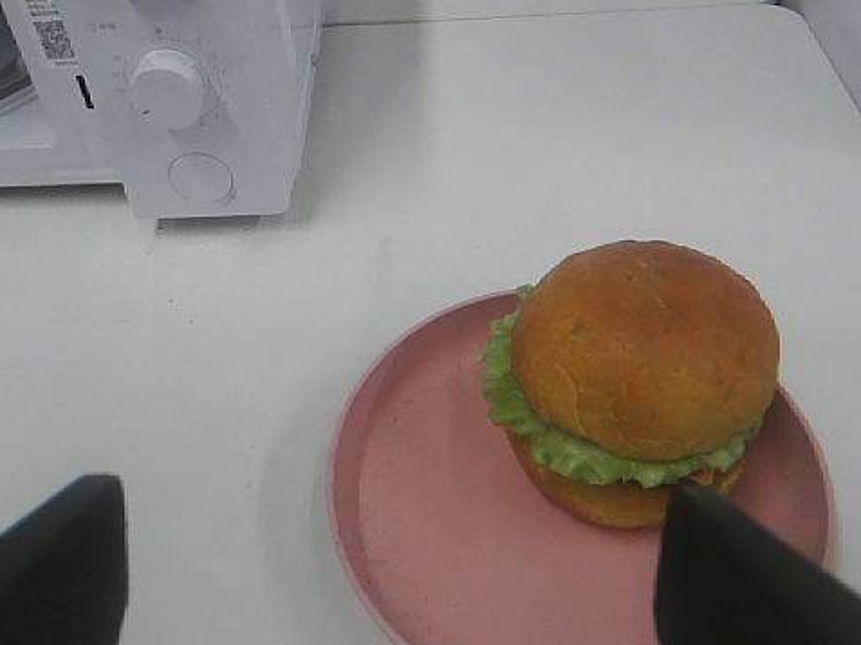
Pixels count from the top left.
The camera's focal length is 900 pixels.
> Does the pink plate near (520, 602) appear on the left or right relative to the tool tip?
right
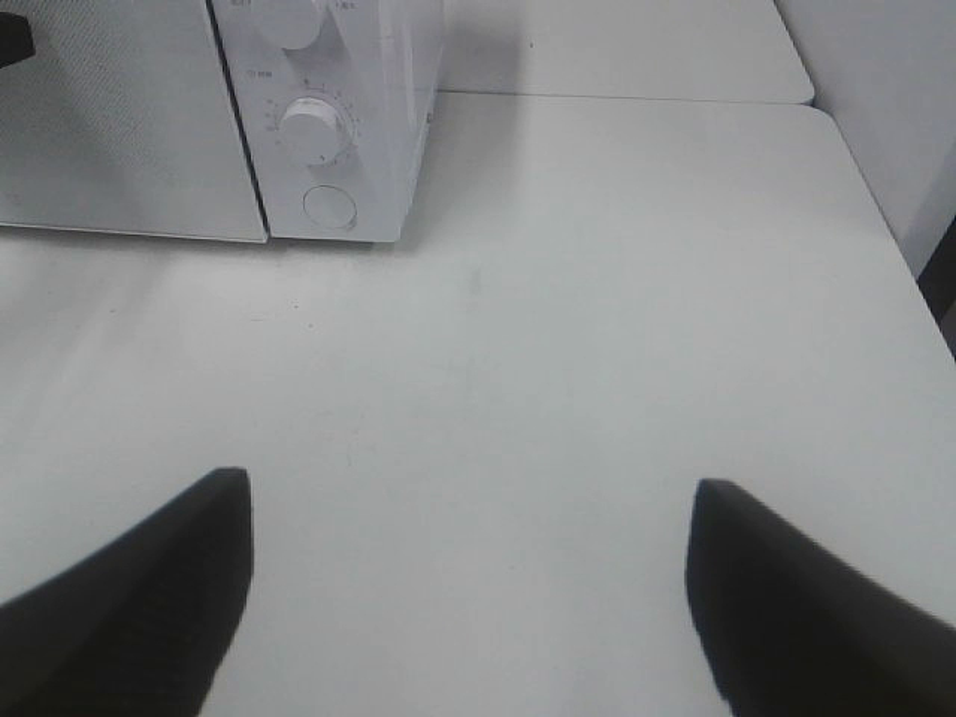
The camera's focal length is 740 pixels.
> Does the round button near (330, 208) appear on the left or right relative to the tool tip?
left
